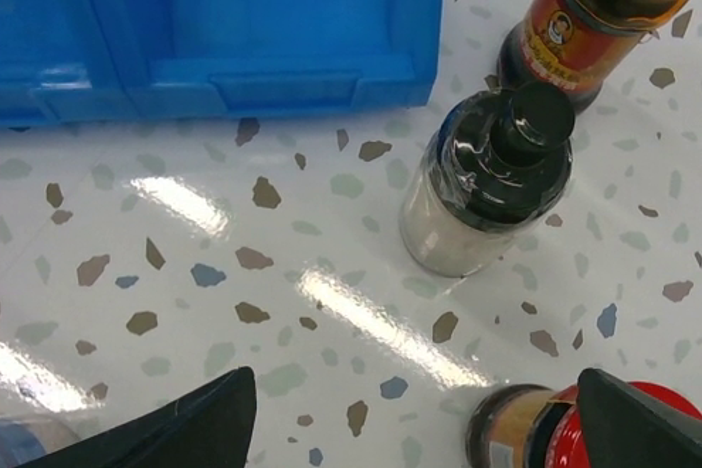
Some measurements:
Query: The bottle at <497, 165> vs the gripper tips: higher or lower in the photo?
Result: higher
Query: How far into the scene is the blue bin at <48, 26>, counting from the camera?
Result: 307mm
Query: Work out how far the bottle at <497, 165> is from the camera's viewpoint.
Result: 218mm
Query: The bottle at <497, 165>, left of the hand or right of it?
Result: right
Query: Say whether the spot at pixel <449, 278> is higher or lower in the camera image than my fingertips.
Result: higher
